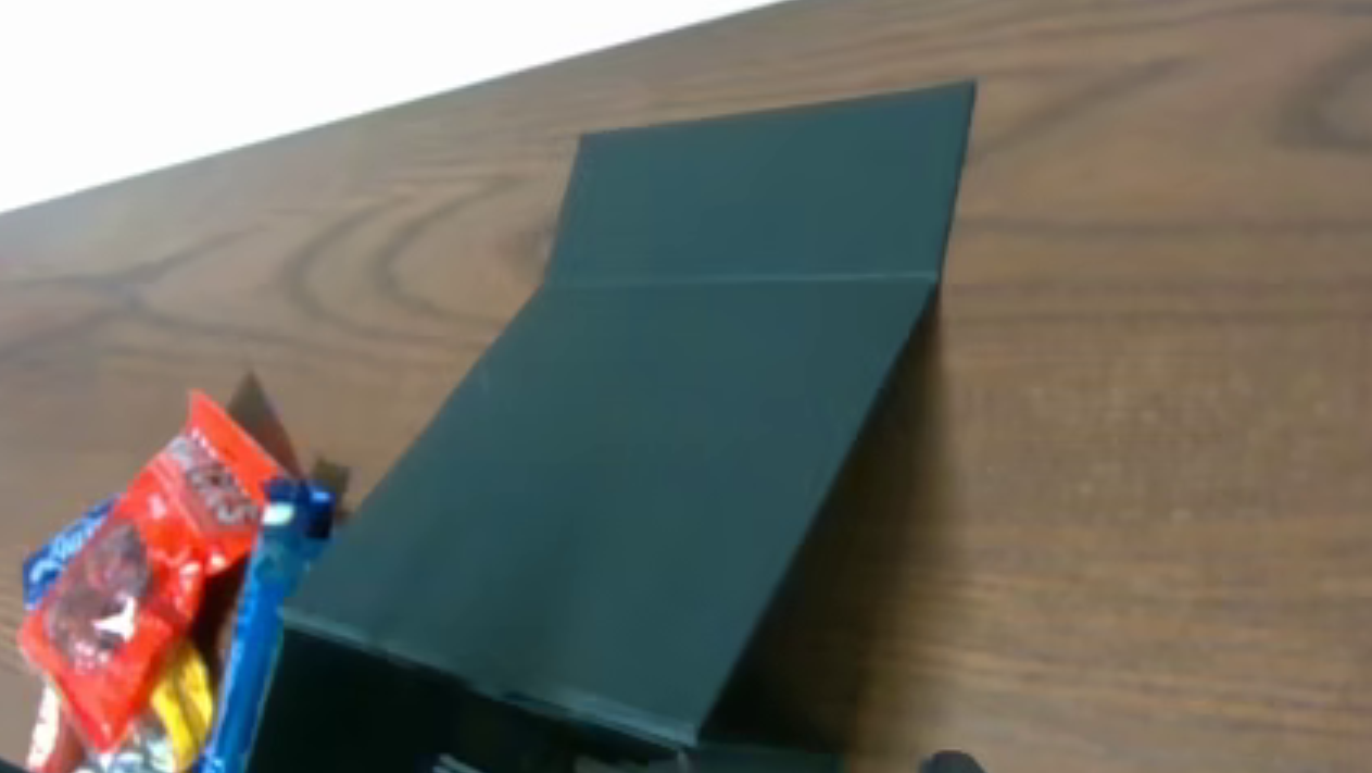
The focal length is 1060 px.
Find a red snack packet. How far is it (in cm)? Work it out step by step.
Pixel: (105, 627)
Endpoints: (63, 694), (251, 440)
Size in the image = √((251 - 63)² + (694 - 440)²) = 316 px
Real size ≈ 15.4 cm
Depth = focal length × real size / size in the image = 1060 × 15.4 / 316 = 51.7 cm
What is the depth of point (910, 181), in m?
0.39
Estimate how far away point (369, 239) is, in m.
0.57
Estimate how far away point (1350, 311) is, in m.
0.29
